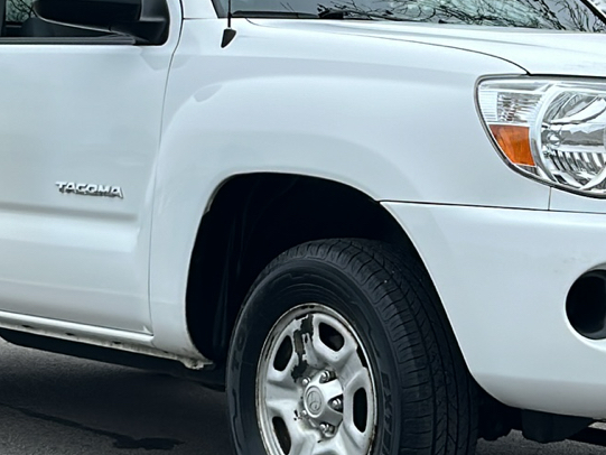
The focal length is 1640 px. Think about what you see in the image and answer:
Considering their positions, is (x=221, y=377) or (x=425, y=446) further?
(x=221, y=377)

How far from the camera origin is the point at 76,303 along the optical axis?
5.07m

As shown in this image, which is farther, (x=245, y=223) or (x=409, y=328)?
(x=245, y=223)

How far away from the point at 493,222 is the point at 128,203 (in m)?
1.40

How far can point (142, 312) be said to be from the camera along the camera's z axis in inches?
190

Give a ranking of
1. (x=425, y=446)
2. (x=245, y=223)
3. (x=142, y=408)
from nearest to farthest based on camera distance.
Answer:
1. (x=425, y=446)
2. (x=245, y=223)
3. (x=142, y=408)

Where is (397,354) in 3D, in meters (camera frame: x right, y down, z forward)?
(0.23, 0.31, 4.02)

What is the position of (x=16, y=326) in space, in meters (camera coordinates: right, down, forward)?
(-0.94, 0.32, 5.46)

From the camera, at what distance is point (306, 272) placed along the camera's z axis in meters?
4.30

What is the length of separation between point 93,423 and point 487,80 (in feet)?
9.86

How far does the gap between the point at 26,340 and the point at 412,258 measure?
189 centimetres

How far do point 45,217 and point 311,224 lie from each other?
923 mm

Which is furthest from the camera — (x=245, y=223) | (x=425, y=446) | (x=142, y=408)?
(x=142, y=408)

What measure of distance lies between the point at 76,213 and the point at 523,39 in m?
1.53

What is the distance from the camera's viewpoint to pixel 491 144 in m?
3.87

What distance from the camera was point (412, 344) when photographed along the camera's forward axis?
401 cm

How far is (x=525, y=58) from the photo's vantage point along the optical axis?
400 centimetres

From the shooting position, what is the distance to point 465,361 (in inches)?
157

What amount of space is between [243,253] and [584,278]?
126cm

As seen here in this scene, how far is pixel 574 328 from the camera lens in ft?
12.5

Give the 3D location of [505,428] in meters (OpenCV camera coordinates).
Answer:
(0.52, 0.52, 4.26)

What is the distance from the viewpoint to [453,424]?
13.3 ft

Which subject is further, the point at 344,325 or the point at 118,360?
the point at 118,360
